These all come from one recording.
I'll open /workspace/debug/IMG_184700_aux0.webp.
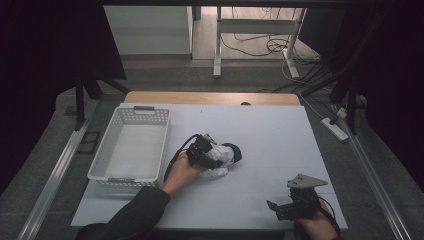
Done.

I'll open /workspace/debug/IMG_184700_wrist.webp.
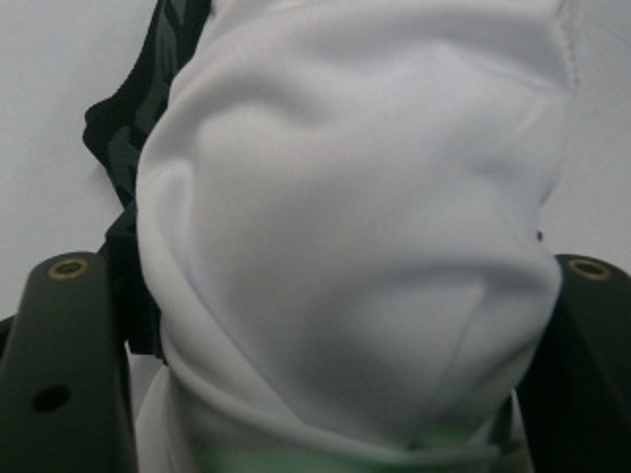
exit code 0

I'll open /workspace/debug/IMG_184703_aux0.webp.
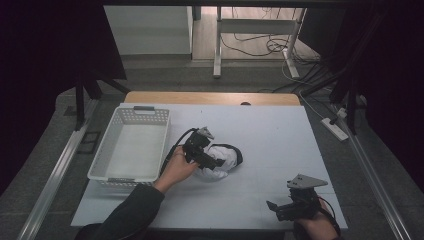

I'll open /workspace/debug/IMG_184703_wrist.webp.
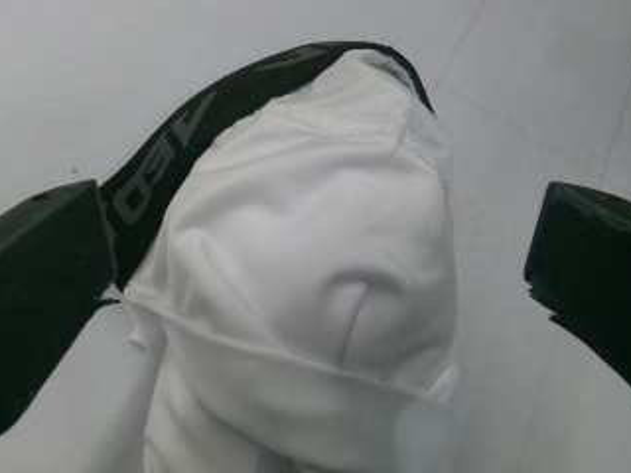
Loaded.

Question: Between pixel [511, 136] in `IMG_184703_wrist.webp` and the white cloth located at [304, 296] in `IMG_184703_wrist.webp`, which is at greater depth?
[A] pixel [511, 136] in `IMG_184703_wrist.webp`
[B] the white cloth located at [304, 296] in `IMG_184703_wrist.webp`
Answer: [A] pixel [511, 136] in `IMG_184703_wrist.webp`

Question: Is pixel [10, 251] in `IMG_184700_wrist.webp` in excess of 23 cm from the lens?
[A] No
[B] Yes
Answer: [A] No

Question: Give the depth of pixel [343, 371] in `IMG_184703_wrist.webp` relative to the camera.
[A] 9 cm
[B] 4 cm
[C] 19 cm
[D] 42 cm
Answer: [A] 9 cm

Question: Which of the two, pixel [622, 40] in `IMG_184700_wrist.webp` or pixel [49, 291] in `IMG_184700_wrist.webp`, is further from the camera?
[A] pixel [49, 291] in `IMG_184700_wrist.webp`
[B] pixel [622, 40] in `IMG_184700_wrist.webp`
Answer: [B] pixel [622, 40] in `IMG_184700_wrist.webp`

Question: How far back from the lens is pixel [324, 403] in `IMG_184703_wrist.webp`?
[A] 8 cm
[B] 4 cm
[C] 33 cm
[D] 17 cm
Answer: [A] 8 cm

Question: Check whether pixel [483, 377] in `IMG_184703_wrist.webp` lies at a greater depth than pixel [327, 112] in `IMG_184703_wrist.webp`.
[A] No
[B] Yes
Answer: [B] Yes

